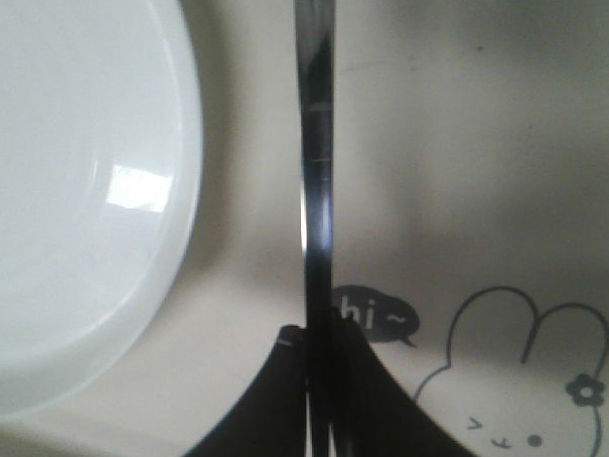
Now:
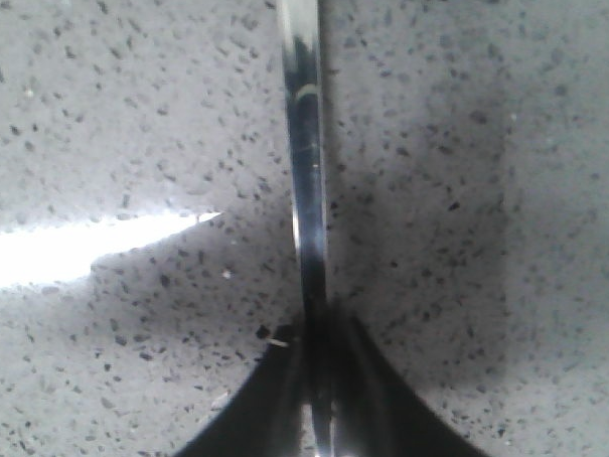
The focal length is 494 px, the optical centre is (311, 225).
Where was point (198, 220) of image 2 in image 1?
out of view
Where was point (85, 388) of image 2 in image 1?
out of view
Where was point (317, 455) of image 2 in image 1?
out of view
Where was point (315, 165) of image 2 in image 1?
moved
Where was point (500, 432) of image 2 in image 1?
out of view
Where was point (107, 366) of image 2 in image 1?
out of view
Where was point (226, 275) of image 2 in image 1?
out of view
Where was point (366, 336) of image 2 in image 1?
on the gripper
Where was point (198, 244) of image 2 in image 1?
out of view
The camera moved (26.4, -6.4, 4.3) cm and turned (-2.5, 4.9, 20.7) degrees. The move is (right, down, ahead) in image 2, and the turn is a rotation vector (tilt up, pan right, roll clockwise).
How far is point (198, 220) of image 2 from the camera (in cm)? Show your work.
Match in image 1: out of view, so can't triangulate
Depth by eye ~ 11.5 cm
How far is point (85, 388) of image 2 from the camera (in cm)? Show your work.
Match in image 1: out of view, so can't triangulate
Depth by eye ~ 12.5 cm
